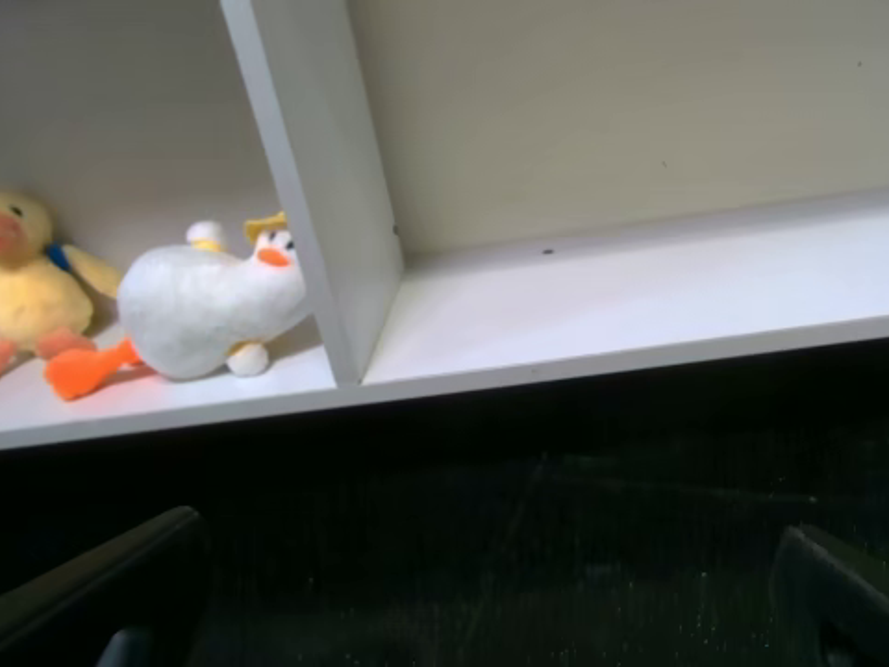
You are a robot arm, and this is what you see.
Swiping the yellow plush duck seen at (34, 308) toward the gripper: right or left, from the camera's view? right
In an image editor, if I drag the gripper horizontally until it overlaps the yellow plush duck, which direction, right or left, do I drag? left
